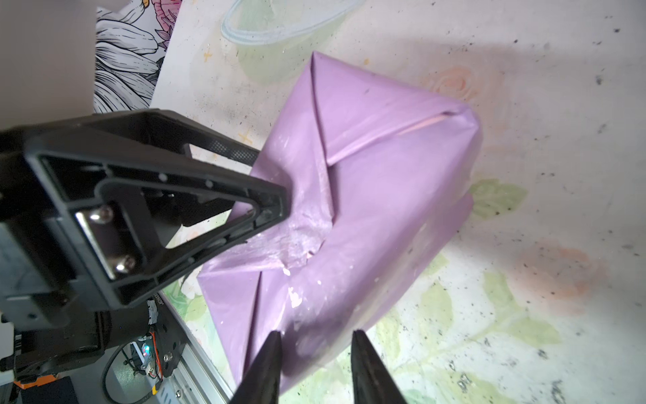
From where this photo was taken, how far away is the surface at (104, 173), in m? 0.076m
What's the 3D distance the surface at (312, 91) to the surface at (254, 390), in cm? 10.4cm
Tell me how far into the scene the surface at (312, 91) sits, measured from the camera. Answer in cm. 10.0cm
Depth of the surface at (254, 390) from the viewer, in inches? 2.5in
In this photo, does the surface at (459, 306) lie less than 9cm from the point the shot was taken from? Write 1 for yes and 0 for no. 0
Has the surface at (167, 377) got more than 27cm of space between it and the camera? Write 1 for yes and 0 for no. 1
